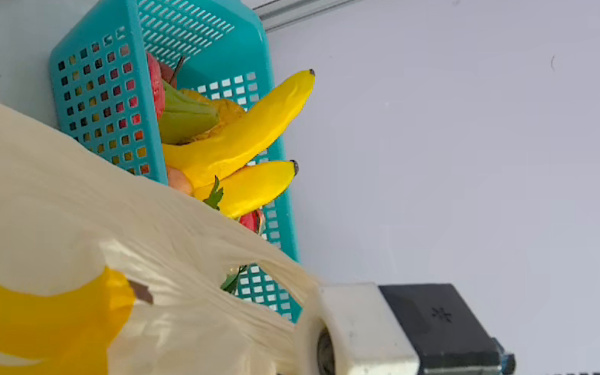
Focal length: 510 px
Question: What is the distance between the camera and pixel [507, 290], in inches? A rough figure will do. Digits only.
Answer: 30

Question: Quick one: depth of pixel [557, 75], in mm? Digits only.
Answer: 746

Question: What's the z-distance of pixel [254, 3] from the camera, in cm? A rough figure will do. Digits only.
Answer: 81

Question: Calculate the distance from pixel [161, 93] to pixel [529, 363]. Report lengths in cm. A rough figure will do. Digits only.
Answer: 61

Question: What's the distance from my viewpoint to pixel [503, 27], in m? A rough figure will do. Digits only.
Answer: 0.76

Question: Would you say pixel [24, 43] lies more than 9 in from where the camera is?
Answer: yes

